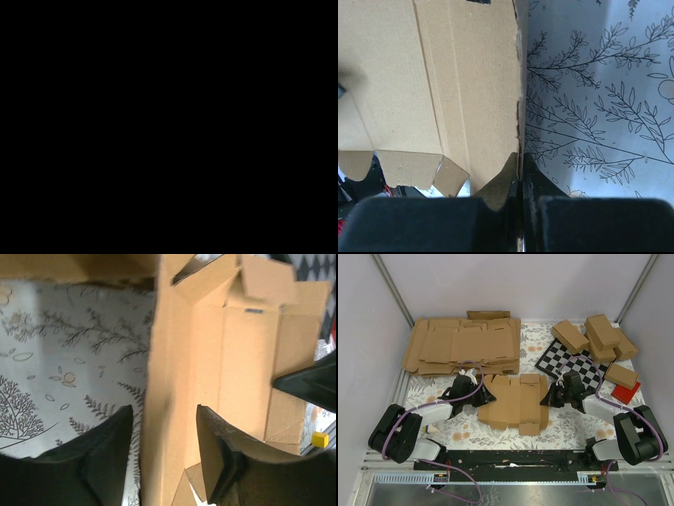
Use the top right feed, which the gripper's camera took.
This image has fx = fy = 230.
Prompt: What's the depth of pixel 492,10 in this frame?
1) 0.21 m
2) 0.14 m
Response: 2) 0.14 m

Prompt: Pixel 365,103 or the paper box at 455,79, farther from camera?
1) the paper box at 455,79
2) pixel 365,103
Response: 2) pixel 365,103

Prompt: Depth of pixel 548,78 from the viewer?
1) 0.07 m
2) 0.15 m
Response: 2) 0.15 m

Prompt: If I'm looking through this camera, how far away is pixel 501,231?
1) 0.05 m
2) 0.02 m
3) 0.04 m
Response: 1) 0.05 m

